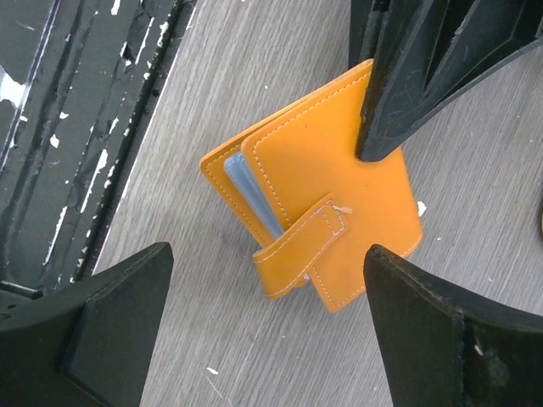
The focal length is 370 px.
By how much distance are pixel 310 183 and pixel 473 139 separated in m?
0.166

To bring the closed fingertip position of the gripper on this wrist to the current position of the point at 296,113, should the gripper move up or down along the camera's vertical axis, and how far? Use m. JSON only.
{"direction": "up", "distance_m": 0.056}

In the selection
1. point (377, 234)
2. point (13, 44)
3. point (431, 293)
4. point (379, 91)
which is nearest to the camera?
point (431, 293)

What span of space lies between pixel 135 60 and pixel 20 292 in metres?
0.157

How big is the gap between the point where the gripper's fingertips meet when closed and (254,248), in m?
0.096

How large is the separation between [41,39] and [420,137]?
24.2 cm

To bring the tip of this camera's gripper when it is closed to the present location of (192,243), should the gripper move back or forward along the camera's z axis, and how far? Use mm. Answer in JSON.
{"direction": "forward", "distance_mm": 89}

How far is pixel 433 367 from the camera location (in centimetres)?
8.6

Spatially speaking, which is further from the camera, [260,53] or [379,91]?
[260,53]

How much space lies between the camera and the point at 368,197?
0.564ft

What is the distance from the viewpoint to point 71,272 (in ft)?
0.747

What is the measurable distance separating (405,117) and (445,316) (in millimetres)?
99

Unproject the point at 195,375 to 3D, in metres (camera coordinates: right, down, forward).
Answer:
(-0.052, 0.118, 0.249)

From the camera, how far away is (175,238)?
0.236 metres

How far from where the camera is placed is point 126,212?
22.9 centimetres

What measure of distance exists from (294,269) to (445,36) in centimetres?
10.9

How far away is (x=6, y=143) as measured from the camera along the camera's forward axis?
211 millimetres

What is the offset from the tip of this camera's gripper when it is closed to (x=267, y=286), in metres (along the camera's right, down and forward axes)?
(0.001, 0.015, 0.007)

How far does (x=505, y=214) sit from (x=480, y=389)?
0.801 feet

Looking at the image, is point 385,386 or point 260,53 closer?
point 260,53

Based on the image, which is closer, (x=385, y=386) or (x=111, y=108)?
(x=111, y=108)

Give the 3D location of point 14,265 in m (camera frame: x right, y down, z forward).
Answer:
(-0.156, 0.038, 0.222)

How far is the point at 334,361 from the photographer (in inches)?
10.35

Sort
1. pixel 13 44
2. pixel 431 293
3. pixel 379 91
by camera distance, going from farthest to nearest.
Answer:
pixel 13 44 > pixel 379 91 > pixel 431 293

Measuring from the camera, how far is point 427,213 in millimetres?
260

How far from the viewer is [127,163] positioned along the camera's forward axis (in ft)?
0.748

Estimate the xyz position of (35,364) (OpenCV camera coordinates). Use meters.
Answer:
(-0.042, 0.029, 0.065)
